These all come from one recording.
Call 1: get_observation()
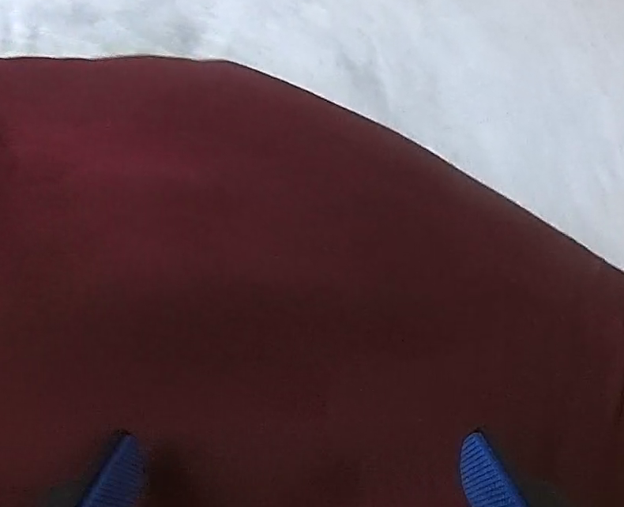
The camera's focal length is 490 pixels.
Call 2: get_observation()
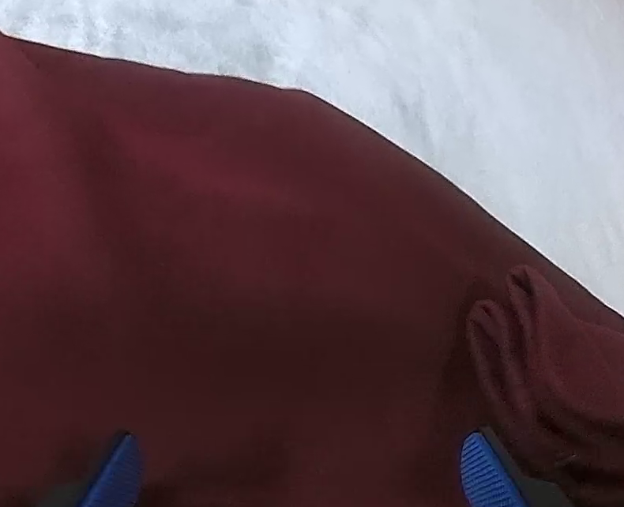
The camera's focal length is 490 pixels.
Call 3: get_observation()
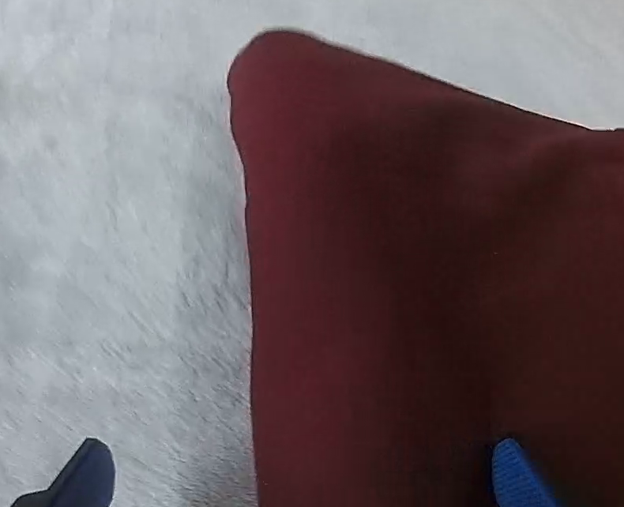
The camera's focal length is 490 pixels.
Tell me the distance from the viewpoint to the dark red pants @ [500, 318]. 13.8 centimetres
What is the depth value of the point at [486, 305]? 14.1 centimetres
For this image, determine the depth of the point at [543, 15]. 42.0 centimetres
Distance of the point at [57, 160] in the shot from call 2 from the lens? 16.0 centimetres
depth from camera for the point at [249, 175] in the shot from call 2 19.6 centimetres
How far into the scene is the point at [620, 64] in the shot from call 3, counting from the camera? 39.6 centimetres
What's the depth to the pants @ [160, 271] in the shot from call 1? 15.1 centimetres
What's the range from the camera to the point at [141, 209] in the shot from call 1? 16.0 centimetres
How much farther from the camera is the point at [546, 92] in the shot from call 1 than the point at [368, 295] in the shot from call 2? 16.2 centimetres
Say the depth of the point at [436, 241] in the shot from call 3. 14.8 centimetres
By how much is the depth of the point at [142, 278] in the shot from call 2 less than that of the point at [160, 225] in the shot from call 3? 4.8 centimetres
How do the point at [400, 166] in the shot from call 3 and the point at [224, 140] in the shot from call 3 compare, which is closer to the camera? the point at [400, 166] in the shot from call 3
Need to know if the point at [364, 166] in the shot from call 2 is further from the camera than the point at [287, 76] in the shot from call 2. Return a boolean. false
